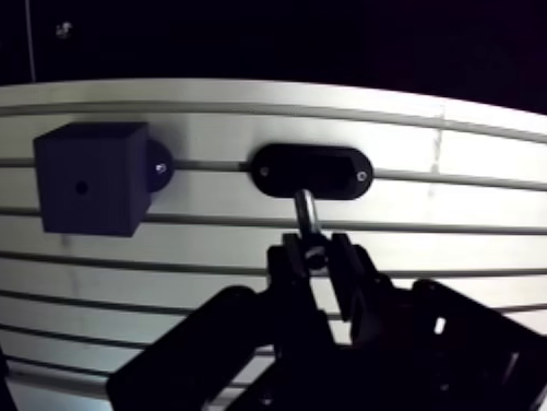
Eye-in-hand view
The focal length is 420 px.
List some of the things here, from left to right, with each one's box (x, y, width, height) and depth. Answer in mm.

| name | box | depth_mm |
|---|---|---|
| purple box | [34, 122, 117, 114] | 287 |
| black oval plate | [249, 143, 124, 57] | 344 |

